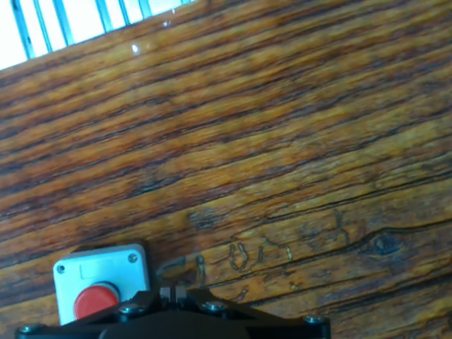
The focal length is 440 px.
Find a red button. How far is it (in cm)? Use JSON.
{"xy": [97, 299], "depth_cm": 32.8}
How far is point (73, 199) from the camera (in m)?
0.43
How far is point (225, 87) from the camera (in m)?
0.43
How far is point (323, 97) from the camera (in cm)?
42.6
